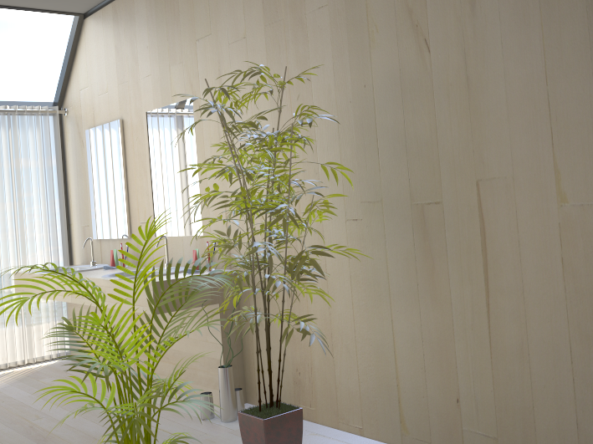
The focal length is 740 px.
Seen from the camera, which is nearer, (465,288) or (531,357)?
(531,357)

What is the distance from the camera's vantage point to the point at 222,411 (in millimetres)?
4046

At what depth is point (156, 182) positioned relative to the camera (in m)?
5.11

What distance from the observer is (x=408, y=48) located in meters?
3.13

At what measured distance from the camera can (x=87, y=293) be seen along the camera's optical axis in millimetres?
2773

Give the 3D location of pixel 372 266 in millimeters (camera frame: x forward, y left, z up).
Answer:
(3427, -353, -204)

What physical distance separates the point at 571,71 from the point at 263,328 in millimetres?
2324

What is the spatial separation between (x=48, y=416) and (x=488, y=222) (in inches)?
118

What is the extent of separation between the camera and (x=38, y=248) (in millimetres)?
6209

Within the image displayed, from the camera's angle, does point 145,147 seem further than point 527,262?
Yes

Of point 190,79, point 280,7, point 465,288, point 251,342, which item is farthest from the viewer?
point 190,79

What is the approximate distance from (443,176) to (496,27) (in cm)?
64

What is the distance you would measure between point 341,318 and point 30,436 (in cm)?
186

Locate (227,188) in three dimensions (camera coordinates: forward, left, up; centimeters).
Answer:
(439, 41, 20)

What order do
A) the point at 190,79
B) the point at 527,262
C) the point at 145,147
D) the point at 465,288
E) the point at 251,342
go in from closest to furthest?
the point at 527,262
the point at 465,288
the point at 251,342
the point at 190,79
the point at 145,147

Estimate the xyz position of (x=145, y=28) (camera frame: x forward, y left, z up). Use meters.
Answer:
(5.08, 1.03, 1.32)

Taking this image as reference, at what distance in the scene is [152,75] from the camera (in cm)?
504

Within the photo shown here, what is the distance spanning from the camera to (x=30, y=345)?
6145 millimetres

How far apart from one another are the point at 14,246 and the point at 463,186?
4.28 metres

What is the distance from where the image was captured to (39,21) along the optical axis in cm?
1573

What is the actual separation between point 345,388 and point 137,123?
260 cm

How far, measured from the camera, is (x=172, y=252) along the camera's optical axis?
4992mm

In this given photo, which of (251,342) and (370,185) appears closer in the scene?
(370,185)
